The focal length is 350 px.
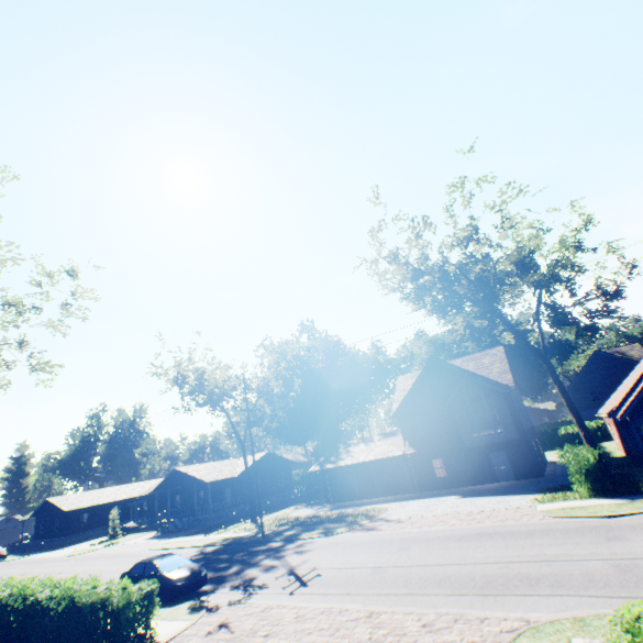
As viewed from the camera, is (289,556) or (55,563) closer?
(289,556)

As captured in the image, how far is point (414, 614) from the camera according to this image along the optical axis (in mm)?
10042

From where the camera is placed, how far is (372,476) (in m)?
34.8

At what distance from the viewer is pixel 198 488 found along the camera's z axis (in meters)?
47.2

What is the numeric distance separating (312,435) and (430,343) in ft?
97.8

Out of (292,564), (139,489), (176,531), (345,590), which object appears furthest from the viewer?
(139,489)

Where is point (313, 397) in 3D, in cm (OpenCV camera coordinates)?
(-153, 1418, 6487)

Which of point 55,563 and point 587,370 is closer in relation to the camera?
point 55,563

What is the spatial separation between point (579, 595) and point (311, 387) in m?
57.5

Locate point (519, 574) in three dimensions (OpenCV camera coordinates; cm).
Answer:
(624, 804, 1139)

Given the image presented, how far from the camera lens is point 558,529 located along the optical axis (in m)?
14.9

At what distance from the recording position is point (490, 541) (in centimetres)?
1507

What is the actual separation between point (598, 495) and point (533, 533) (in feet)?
22.7

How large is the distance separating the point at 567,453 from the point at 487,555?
378 inches

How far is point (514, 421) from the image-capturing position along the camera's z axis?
2932 cm

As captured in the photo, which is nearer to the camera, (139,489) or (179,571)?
(179,571)

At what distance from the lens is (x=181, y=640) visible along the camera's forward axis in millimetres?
11282

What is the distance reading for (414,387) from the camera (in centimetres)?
3423

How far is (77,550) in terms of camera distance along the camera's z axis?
39493 mm

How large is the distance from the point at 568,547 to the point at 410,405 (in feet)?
70.0

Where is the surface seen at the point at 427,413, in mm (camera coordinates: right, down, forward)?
(9762, 8697, 33148)

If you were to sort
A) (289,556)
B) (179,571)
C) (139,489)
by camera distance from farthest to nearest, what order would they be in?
(139,489) → (289,556) → (179,571)

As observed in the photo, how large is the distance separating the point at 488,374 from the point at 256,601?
26.8 metres
